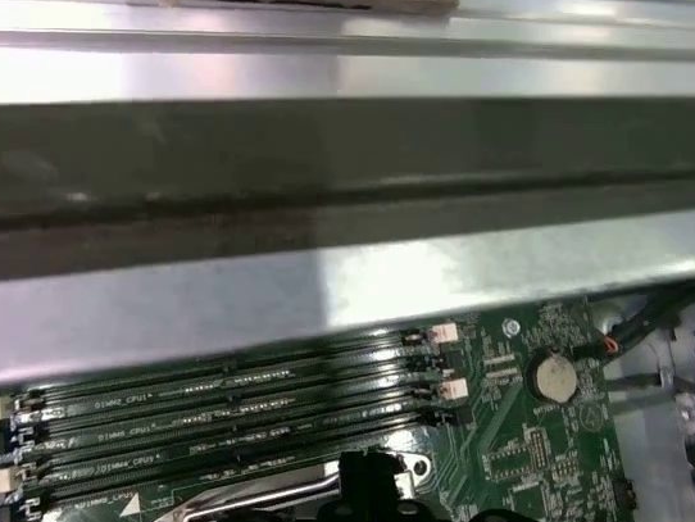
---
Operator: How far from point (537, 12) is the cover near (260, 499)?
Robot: 28.0 cm
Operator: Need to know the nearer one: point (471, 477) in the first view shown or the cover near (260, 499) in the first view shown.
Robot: the cover near (260, 499) in the first view shown
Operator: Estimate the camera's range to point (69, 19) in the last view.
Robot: 20.8 cm
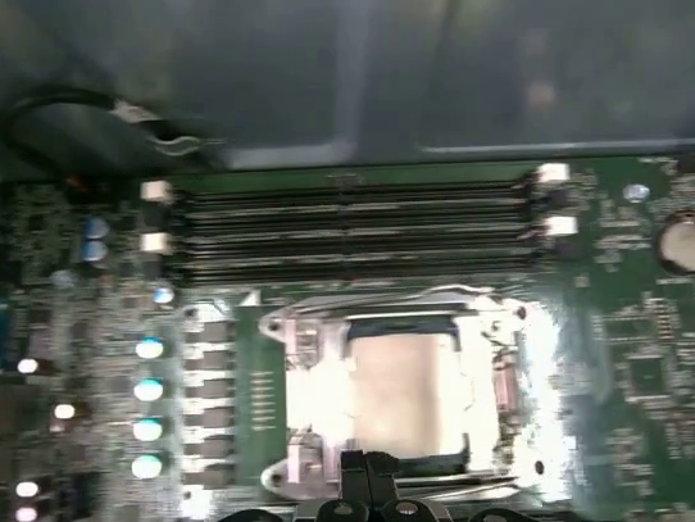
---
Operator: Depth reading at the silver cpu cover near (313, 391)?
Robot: 18.2 cm
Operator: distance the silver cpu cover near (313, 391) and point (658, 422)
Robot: 12.8 cm
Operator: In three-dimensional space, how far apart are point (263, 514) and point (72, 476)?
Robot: 10.9 cm
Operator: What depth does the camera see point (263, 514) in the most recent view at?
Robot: 10.7 cm
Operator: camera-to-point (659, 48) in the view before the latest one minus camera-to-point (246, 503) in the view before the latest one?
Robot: 13.8 cm
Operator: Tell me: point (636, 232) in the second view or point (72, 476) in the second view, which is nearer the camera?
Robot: point (72, 476) in the second view
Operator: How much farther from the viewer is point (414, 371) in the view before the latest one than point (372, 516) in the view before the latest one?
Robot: 9.0 cm
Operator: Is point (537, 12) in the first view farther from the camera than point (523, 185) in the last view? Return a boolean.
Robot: true
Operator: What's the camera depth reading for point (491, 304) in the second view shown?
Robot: 19.2 cm
